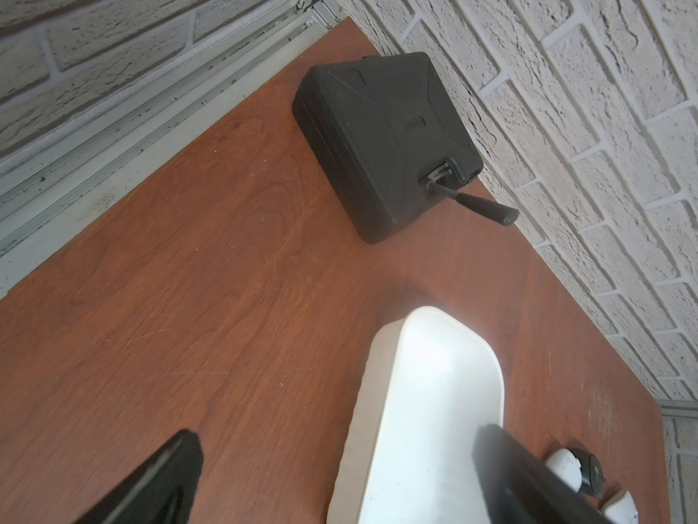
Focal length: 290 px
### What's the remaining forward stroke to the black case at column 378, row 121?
roughly 30.7 centimeters

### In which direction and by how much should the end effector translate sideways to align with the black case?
4.3 centimeters right

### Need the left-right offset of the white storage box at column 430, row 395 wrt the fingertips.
10.9 centimeters right

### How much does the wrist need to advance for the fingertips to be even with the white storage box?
roughly 19.2 centimeters

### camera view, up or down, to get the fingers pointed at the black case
up

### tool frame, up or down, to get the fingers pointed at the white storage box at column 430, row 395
down

